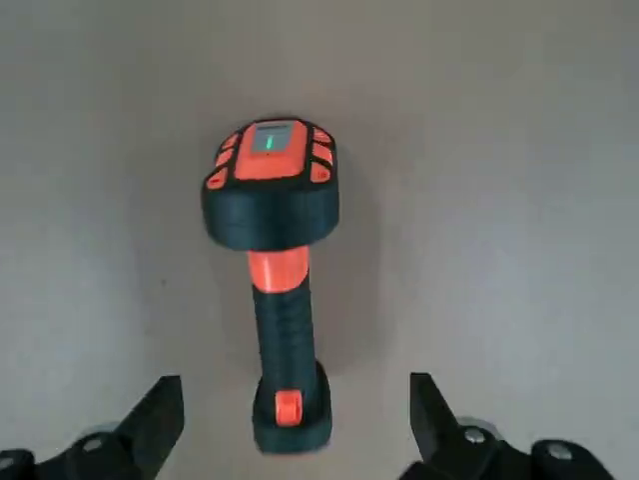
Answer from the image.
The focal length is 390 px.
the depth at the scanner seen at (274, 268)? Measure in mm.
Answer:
186 mm
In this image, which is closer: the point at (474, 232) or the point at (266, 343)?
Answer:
The point at (266, 343)
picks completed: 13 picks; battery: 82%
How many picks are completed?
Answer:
13 picks.
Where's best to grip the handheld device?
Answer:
Around the middle of its handle.
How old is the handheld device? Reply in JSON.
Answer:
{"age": null, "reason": "can't tell from the photo"}
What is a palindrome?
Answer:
A palindrome is a word or phrase that reads the same forwards and backwards.
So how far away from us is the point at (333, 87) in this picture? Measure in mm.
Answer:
237 mm
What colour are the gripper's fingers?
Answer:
Black.
